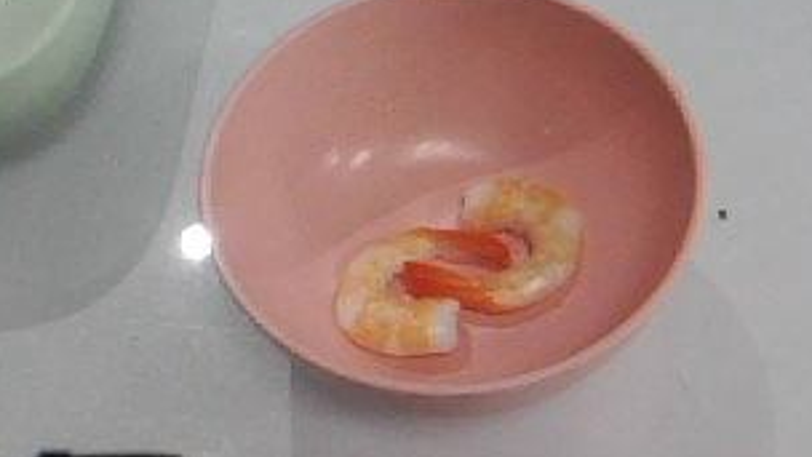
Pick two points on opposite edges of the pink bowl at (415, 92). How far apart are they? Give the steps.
Physical span: about 13.4 cm
Opposite edges: (201, 188), (701, 188)
Apparent span = 701 - 201 = 500 px
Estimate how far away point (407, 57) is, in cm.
39.9
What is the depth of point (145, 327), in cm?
39.7
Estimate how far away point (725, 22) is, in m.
0.461
